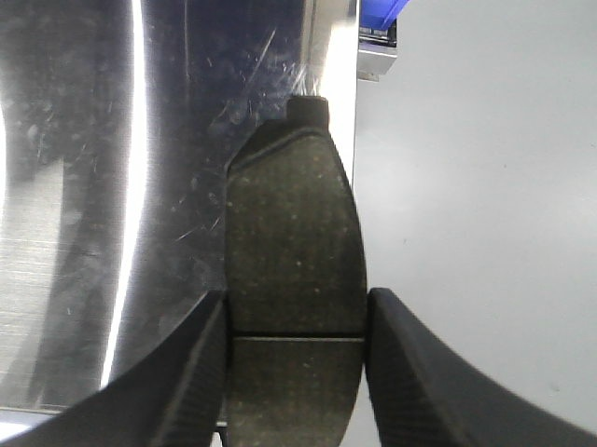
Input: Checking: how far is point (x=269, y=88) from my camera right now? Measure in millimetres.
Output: approximately 296mm
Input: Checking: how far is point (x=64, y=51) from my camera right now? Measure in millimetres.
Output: approximately 295mm
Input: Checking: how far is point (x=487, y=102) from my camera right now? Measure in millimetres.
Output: approximately 1160mm
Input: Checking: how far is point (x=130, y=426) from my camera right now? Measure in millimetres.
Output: approximately 62mm
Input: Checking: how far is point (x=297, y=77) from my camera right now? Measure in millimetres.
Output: approximately 298mm
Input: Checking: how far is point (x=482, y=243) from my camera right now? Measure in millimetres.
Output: approximately 1091mm
